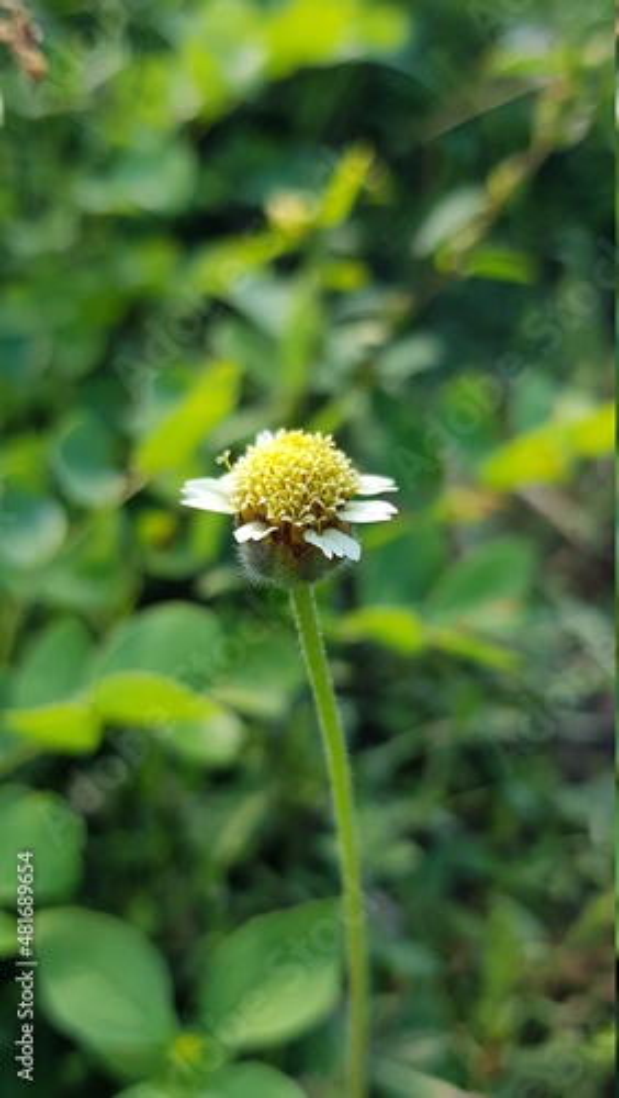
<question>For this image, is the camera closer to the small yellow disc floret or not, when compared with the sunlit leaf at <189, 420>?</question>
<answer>Yes</answer>
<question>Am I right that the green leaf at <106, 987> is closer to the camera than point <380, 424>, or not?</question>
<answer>Yes</answer>
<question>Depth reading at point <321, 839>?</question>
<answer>0.208 metres</answer>
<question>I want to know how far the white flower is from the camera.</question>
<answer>0.149 metres</answer>
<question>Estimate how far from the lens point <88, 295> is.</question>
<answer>0.240 metres</answer>
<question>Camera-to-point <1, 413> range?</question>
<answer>0.234 metres</answer>
